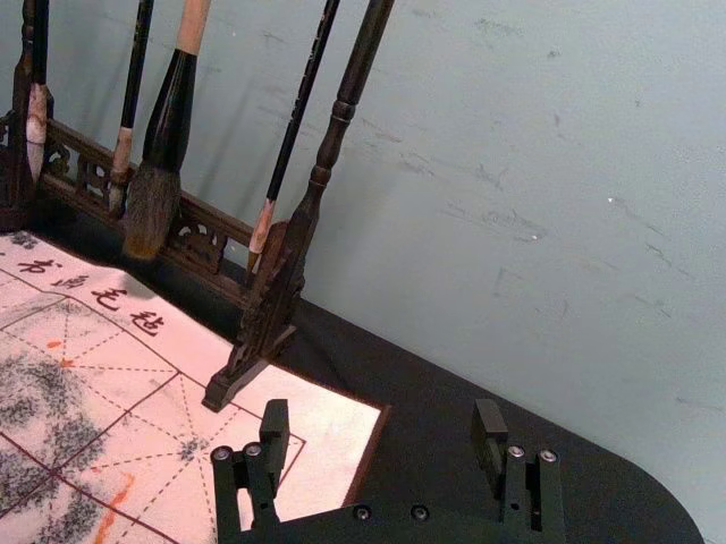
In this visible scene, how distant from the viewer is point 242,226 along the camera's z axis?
11.96 inches

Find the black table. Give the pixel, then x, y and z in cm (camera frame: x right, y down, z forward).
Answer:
[407, 385], at (4.1, 9.8, 38.5)

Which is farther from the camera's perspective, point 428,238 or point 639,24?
point 428,238

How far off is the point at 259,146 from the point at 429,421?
0.944 ft

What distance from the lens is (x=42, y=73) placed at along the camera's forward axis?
0.32m

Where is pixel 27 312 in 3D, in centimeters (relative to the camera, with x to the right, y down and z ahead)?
(-22.5, 2.7, 30.0)

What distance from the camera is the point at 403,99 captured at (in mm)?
368

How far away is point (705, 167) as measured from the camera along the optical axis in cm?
32.6

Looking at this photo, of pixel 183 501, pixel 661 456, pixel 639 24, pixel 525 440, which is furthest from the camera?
pixel 661 456

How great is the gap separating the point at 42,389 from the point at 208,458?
0.336 feet

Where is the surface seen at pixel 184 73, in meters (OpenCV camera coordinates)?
(-0.106, -0.120, 0.266)

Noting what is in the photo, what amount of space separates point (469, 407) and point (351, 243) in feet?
0.60

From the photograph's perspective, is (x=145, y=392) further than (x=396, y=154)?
No

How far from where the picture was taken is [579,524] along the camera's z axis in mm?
320

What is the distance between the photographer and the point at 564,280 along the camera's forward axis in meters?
0.38

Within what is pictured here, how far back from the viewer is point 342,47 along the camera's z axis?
1.216ft

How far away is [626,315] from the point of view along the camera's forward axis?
0.37 meters

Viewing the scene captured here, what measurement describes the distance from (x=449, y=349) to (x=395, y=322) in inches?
2.28
